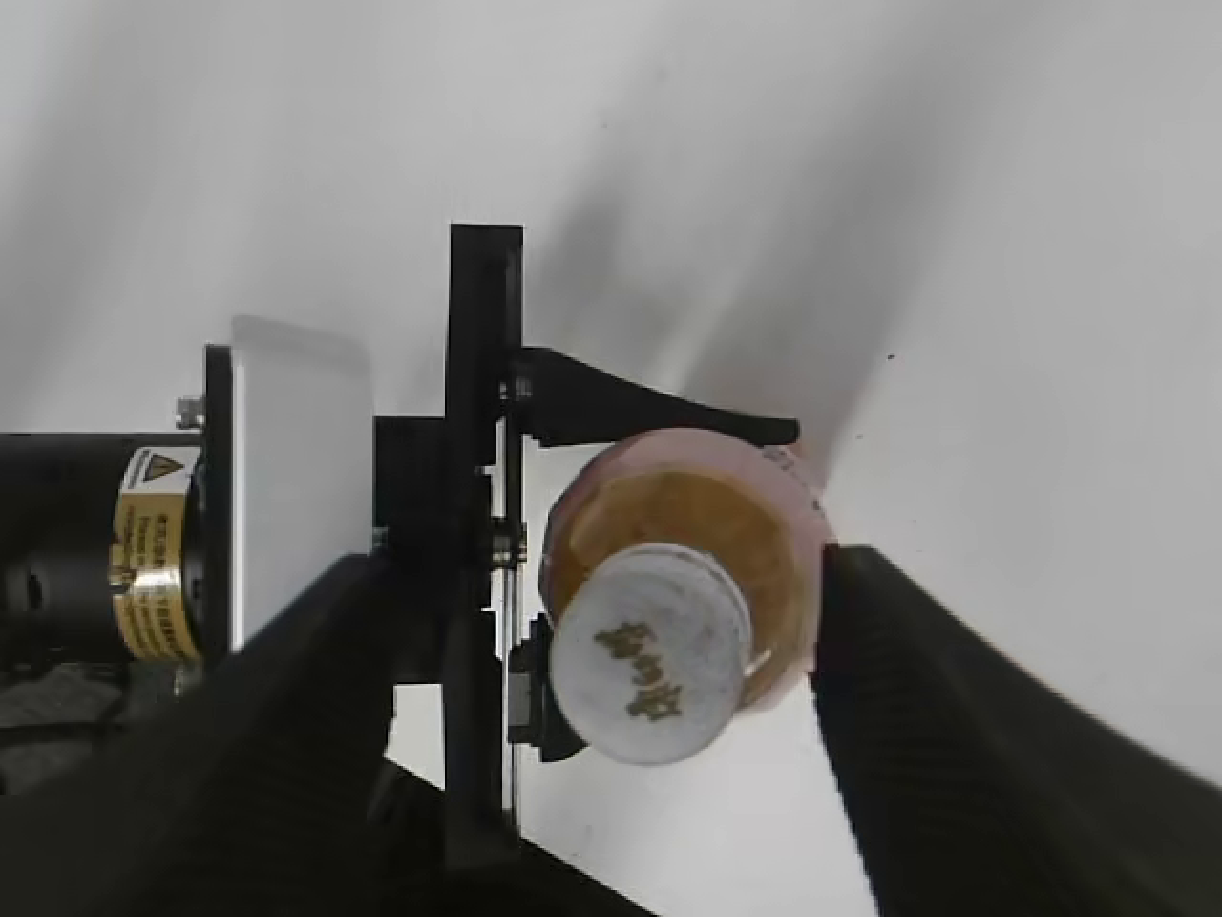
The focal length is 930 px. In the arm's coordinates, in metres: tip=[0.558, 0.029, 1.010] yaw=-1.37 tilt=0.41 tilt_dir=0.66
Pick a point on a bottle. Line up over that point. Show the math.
Bottle: at (686, 518)
Going straight down, the gripper lands at: (606, 620)
Error right in the picture ≈ 0.008 m
Error up in the picture ≈ 0.009 m
Picture right, in the arm's axes = (cos(yaw), sin(yaw)) = (cos(-1.37), sin(-1.37)) = (0.199, -0.980)
Picture up, in the arm's axes = (-sin(yaw), cos(yaw)) = (0.980, 0.199)
Move = error right × picture right + error up × picture up = 0.008 × (0.199, -0.980) + 0.009 × (0.980, 0.199) = (0.010, -0.006) m
New position = tip + move = (0.558, 0.029) + (0.010, -0.006) = (0.568, 0.023) m
Distance to move = √(0.010² + (-0.006)²) = 0.012 m
Lined up before moving (within 0.02 m)? 0.012 < 0.02, so yes
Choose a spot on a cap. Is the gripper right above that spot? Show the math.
Cap: at (650, 656)
Going straight down, the gripper lands at: (606, 620)
Error right in the picture ≈ 0.007 m
Error up in the picture ≈ -0.002 m
Picture right, in the arm's axes = (cos(yaw), sin(yaw)) = (cos(-1.37), sin(-1.37)) = (0.199, -0.980)
Picture up, in the arm's axes = (-sin(yaw), cos(yaw)) = (0.980, 0.199)
Move = error right × picture right + error up × picture up = 0.007 × (0.199, -0.980) + (-0.002) × (0.980, 0.199) = (-0.001, -0.007) m
New position = tip + move = (0.558, 0.029) + (-0.001, -0.007) = (0.557, 0.022) m
Distance to move = √((-0.001)² + (-0.007)²) = 0.007 m
Lined up (within 0.02 m)? 0.007 < 0.02, so yes
